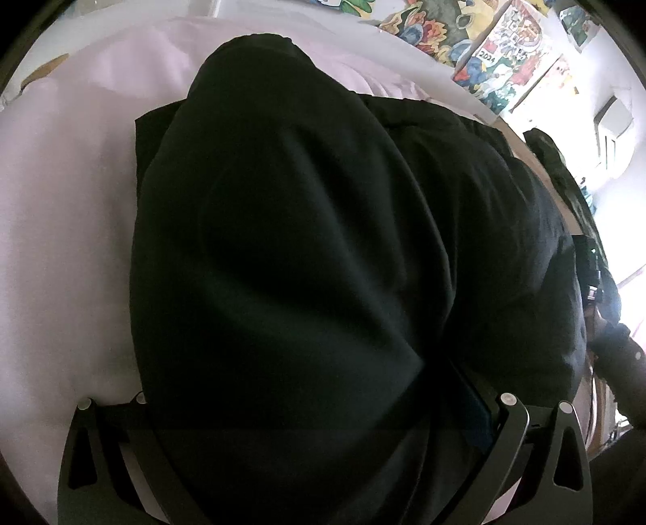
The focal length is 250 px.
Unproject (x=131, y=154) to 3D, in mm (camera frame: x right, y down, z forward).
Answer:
(-112, -69, 98)

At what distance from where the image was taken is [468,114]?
0.429 m

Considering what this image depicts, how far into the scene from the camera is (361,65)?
1.021ft

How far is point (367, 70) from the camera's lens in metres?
0.315

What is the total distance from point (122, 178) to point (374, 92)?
34.8 cm

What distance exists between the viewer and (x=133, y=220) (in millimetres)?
92

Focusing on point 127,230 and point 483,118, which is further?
point 483,118

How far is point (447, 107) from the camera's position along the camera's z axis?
415mm

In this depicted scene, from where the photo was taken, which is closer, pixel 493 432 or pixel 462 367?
pixel 493 432

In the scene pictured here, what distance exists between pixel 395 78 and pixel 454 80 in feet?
0.786

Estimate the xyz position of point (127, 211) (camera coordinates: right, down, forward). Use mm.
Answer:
(-98, -31, 91)

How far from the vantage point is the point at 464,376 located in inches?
3.13

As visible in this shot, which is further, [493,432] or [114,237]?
[114,237]

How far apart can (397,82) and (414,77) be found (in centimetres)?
14.1

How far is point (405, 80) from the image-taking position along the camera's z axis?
369 millimetres

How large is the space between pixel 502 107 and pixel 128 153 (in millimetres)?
905

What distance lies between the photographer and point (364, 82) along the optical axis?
0.280m
